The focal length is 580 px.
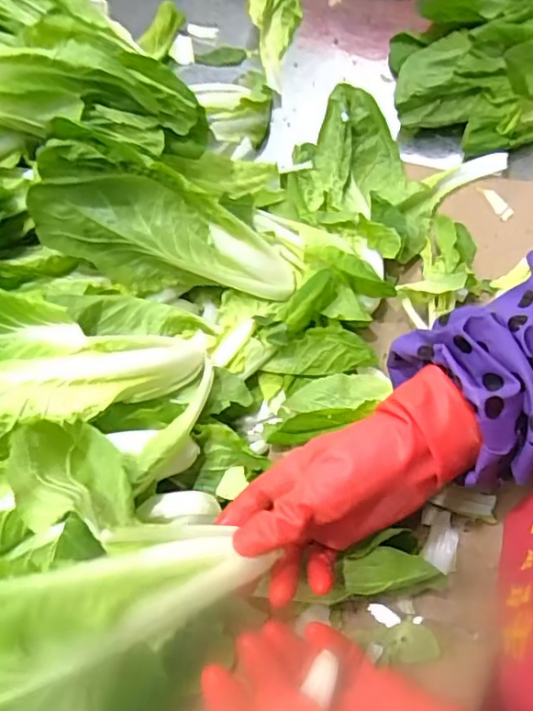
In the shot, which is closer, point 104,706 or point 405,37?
point 104,706

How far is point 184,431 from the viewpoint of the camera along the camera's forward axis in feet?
1.443

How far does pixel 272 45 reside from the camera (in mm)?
683

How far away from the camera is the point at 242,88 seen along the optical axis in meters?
0.649

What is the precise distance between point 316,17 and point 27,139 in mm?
358

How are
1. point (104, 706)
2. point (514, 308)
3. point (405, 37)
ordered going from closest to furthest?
point (514, 308)
point (104, 706)
point (405, 37)

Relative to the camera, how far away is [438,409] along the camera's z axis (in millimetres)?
317

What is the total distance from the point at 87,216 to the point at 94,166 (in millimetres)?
38

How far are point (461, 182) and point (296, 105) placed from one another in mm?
200

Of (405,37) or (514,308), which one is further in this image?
(405,37)

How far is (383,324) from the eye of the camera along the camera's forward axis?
1.732 feet

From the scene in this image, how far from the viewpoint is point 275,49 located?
68.3 cm

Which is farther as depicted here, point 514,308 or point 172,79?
point 172,79

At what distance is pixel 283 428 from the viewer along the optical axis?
1.526 ft

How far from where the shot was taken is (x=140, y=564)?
300 millimetres

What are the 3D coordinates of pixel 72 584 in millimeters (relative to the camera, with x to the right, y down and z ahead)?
(-88, 113, 287)

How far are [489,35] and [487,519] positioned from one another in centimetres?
45.5

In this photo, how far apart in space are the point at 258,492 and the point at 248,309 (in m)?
0.218

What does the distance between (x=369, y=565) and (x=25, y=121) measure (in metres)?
0.420

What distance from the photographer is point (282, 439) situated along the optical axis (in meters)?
0.472

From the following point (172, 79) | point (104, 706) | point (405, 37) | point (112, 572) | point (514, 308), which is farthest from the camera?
point (405, 37)

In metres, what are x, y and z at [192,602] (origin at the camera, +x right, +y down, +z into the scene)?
(-0.036, 0.133, 0.303)

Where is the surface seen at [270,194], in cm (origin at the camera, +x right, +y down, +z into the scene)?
(1.3, -14.5, 57.9)
